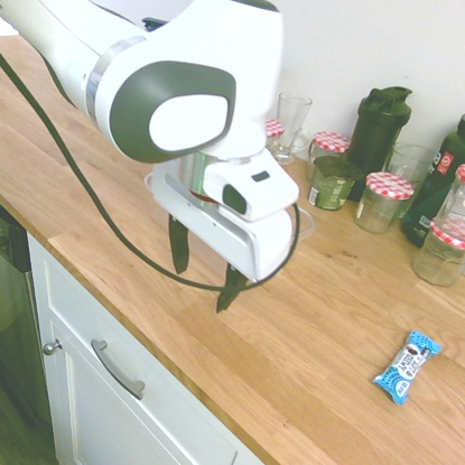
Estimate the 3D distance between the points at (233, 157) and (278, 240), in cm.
9.6
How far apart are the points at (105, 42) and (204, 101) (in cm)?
10.4
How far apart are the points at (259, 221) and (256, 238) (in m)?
0.017
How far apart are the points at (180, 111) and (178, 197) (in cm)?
19.3
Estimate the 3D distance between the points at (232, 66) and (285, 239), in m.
0.181
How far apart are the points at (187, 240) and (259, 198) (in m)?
0.187
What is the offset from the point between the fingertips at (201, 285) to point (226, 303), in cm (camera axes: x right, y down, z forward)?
3.1, 2.0, -3.3
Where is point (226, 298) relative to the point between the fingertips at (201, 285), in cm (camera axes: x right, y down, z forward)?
2.9, 1.2, -4.5
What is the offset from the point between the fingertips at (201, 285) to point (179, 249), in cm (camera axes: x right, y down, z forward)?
-2.9, -4.9, -0.5
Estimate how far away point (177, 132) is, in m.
0.351
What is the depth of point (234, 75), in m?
0.363
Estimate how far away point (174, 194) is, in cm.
53.3
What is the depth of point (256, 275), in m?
0.462
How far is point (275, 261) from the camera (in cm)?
46.0
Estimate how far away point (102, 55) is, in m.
0.364
